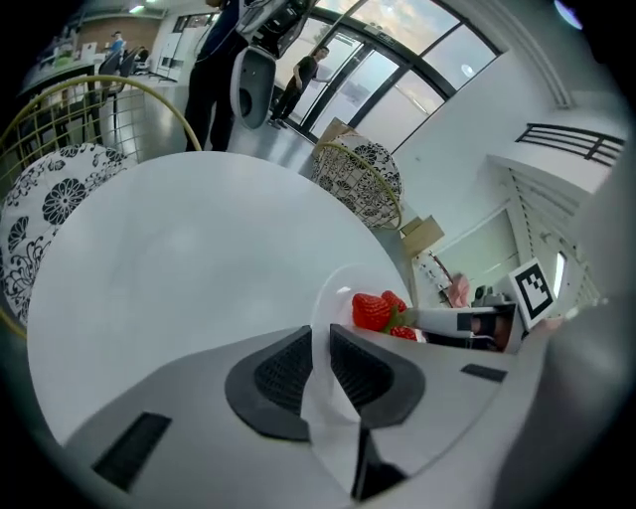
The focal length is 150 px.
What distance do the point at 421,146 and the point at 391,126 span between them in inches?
27.62

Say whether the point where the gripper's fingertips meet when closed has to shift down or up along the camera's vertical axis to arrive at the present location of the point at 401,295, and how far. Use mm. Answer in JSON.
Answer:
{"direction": "down", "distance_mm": 27}

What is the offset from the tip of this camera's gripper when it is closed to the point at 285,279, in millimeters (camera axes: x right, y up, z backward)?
(-42, 27, -36)

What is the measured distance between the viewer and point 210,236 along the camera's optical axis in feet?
0.397

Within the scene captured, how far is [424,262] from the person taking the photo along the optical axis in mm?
3269

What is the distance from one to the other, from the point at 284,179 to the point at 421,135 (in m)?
3.258

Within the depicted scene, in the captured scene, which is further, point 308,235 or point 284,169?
point 284,169

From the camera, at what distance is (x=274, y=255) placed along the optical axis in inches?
6.03

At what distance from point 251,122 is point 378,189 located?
0.788 meters

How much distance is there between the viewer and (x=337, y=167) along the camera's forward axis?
1.688ft

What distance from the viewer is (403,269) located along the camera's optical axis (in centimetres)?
253.1

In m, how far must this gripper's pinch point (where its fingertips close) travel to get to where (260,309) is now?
0.058

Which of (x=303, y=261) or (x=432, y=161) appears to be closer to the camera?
(x=303, y=261)

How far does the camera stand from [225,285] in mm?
109

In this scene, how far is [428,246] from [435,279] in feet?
3.548

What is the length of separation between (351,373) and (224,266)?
126 mm

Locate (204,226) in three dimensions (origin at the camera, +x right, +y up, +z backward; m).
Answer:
(-0.110, 0.026, -0.121)

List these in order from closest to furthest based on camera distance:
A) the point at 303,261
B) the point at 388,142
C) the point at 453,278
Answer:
the point at 303,261
the point at 388,142
the point at 453,278

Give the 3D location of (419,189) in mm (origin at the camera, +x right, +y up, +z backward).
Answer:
(1983, 1270, -2525)

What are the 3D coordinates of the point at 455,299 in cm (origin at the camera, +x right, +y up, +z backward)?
(356.4, -122.3, -305.1)

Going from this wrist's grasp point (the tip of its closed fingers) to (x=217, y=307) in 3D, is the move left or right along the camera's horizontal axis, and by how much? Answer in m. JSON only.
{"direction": "left", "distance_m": 0.086}

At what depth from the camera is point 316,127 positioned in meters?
2.635

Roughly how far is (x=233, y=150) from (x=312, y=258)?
1.935m

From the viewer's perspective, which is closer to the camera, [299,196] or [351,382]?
[351,382]

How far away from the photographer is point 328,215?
25.4 centimetres

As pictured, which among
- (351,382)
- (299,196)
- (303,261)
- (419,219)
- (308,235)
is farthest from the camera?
(419,219)

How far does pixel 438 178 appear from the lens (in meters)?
2.268
